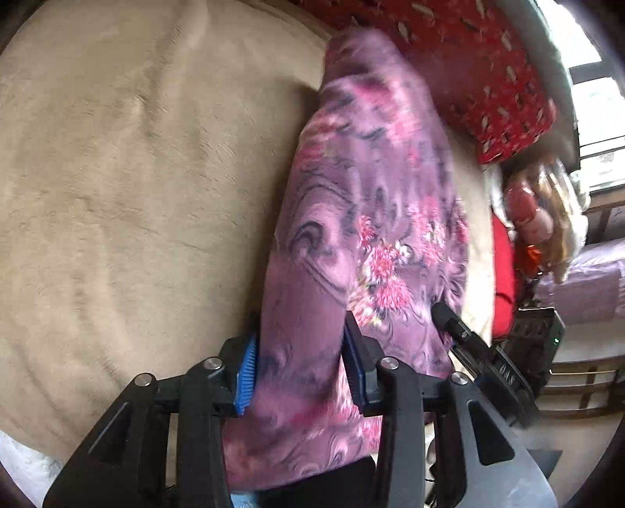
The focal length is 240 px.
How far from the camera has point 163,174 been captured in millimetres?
130

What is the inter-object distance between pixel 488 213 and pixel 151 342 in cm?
65.1

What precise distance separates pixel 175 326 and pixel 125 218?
0.073 meters

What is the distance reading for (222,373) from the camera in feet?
0.256

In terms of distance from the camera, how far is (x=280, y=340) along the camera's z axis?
105 millimetres

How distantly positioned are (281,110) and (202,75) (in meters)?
0.078

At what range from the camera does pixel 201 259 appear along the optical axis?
0.141 meters

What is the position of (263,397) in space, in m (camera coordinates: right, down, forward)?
(-0.020, 0.068, 0.100)

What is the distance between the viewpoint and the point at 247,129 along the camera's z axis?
16.4cm

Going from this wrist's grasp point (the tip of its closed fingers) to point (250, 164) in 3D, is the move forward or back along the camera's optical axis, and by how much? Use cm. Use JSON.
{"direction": "forward", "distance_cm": 3.3}

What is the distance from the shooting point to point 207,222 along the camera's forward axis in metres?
0.145

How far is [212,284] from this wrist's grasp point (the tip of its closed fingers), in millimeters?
61

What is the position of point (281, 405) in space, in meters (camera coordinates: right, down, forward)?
(-0.011, 0.072, 0.099)

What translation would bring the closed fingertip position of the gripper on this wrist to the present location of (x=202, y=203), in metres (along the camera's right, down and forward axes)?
(-0.066, -0.068, 0.013)

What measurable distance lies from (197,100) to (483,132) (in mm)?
567

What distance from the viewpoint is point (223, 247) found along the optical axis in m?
0.149

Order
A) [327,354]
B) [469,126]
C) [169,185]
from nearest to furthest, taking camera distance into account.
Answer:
1. [327,354]
2. [169,185]
3. [469,126]

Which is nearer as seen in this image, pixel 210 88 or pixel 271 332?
pixel 271 332

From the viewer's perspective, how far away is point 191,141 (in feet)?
0.462

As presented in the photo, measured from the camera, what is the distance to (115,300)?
0.355ft

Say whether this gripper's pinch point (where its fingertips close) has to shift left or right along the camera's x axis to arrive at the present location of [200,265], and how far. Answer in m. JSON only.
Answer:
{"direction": "left", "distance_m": 0.064}

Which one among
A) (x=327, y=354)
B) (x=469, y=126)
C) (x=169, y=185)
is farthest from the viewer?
(x=469, y=126)

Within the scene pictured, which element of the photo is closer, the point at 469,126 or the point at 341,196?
the point at 341,196

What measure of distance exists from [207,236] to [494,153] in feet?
2.149

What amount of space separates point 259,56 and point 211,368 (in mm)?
262

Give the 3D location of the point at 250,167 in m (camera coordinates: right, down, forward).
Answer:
(-0.039, -0.063, 0.163)

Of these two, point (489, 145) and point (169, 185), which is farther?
point (489, 145)
